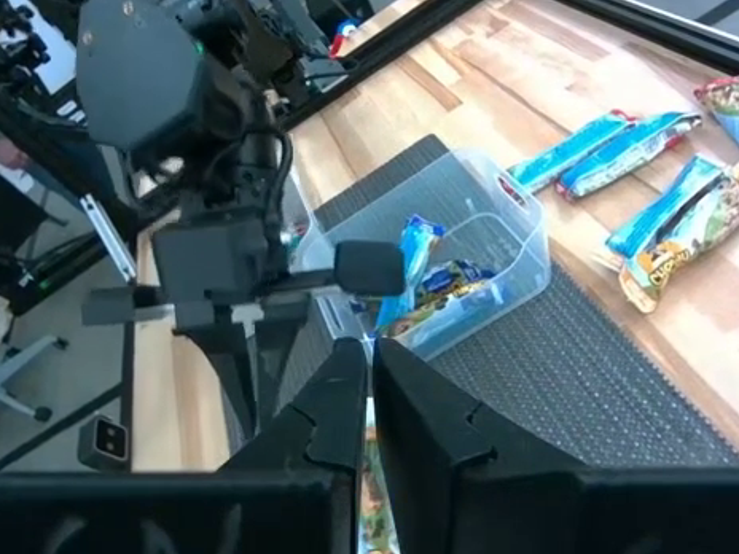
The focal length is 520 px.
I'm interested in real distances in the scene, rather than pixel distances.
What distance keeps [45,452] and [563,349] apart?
2237mm

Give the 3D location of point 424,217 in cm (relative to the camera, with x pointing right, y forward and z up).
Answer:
(5.4, 53.3, 6.1)

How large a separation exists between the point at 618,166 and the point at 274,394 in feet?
1.246

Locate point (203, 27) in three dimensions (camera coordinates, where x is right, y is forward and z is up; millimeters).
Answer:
(-95, 286, 141)

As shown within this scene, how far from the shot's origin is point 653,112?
52.6 cm

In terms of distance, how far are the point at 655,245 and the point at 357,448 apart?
0.412 meters

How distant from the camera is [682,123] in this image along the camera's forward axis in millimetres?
476

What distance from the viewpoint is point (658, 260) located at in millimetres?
403

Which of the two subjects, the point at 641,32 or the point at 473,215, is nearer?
the point at 473,215

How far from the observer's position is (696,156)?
45.5cm

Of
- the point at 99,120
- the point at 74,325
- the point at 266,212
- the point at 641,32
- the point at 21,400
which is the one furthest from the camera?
the point at 74,325

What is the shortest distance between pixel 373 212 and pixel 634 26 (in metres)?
0.378

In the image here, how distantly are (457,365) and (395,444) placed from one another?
376 millimetres

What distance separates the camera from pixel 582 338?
423mm

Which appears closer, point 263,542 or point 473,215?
point 263,542

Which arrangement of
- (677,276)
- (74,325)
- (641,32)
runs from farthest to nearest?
1. (74,325)
2. (641,32)
3. (677,276)

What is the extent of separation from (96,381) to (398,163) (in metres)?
1.971

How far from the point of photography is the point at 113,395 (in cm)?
199.3

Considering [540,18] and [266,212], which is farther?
[540,18]

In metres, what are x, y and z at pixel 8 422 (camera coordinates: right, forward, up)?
(-1.646, 2.223, -0.665)

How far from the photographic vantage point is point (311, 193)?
2.313ft

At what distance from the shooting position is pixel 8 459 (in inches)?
81.27

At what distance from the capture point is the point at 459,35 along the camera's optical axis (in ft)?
2.531
